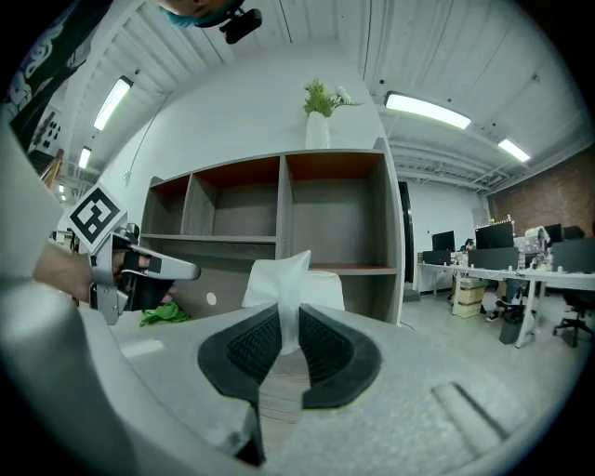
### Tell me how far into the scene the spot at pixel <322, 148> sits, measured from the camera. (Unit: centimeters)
About 33.3 centimeters

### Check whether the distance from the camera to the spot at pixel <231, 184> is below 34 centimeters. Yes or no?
No

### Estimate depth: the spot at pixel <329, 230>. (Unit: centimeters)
About 40.4 centimeters

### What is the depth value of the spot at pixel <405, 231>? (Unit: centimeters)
About 276.0 centimeters

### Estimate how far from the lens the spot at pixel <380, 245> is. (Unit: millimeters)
About 328 millimeters

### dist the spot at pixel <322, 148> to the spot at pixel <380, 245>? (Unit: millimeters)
About 298 millimeters

